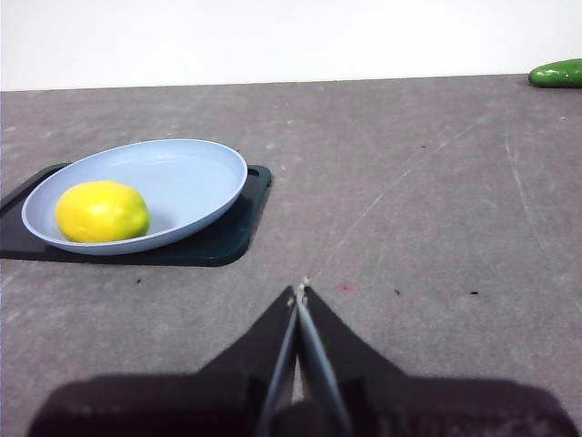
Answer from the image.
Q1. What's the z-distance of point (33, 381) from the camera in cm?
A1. 25.0 cm.

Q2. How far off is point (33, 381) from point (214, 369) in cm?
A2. 23.3 cm.

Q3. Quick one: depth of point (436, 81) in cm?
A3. 70.9 cm.

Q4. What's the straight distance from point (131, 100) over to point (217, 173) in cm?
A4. 38.2 cm.

